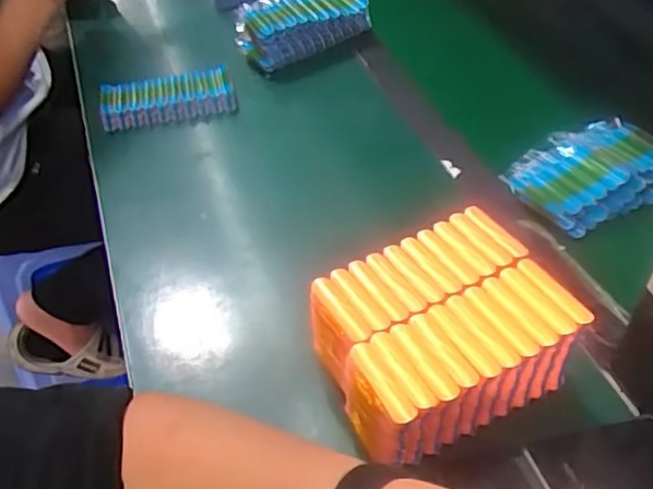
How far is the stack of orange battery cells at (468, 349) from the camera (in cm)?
48.9
